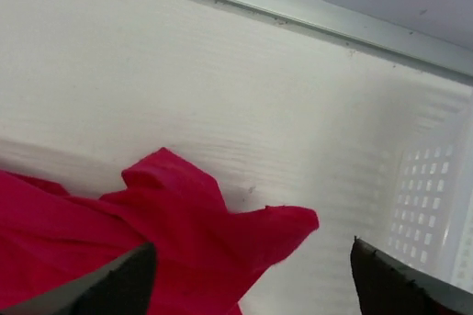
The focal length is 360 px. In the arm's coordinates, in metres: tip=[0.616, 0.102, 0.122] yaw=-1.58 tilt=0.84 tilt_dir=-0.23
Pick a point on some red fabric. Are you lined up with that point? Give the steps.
Red fabric: pixel (28, 237)
Spot straight below the gripper: (230, 221)
Offset right in the picture ≈ -0.112 m
Offset up in the picture ≈ -0.009 m
Picture right, in the arm's axes = (cos(yaw), sin(yaw)) = (cos(-1.58), sin(-1.58)) = (-0.009, -1.000)
Picture up, in the arm's axes = (-sin(yaw), cos(yaw)) = (1.000, -0.009)
Move = offset right × picture right + offset up × picture up = -0.112 × (-0.009, -1.000) + (-0.009) × (1.000, -0.009) = (-0.008, 0.112) m
Target = tip + move = (0.616, 0.102) + (-0.008, 0.112) = (0.608, 0.214) m
Length of the move = √((-0.008)² + 0.112²) = 0.112 m
Lined up (within 0.02 m)? 0.112 ≥ 0.02, so no
